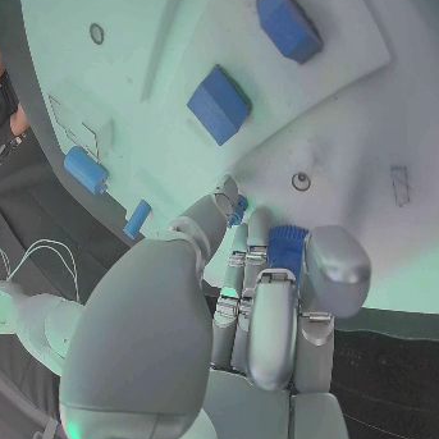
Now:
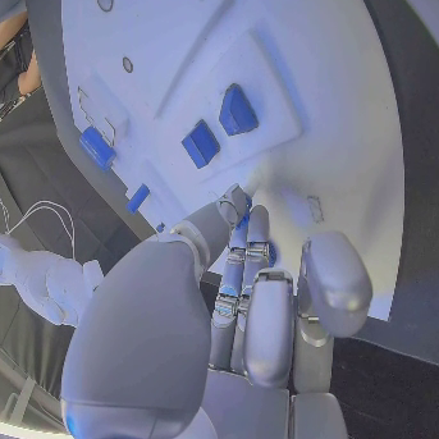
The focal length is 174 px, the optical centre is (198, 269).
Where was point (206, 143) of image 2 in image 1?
[229, 100]
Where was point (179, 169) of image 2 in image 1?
[186, 167]
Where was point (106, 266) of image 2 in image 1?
hidden
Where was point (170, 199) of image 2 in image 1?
[178, 212]
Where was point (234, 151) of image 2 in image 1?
[279, 105]
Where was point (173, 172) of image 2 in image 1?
[178, 173]
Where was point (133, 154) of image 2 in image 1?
[125, 165]
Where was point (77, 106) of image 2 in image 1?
[58, 128]
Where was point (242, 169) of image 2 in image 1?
[286, 141]
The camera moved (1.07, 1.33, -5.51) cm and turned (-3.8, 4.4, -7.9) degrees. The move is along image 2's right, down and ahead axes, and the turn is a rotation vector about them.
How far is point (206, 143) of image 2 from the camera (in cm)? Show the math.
Match in image 1: (229, 100)
Lens distortion: too large to triangulate
Depth ≈ 10.9 cm
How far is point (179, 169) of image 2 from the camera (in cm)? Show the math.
Match in image 1: (186, 167)
Lens distortion: too large to triangulate
Depth ≈ 17.6 cm
